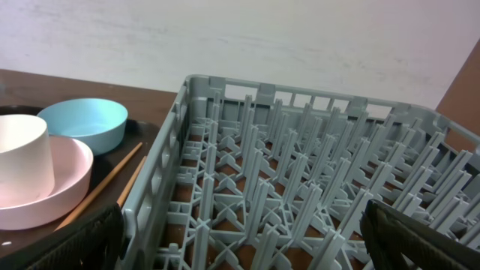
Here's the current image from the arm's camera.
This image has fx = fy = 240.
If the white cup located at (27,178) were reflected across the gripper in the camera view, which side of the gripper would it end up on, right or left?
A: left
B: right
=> B
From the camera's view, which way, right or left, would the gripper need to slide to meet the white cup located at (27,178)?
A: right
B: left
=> B
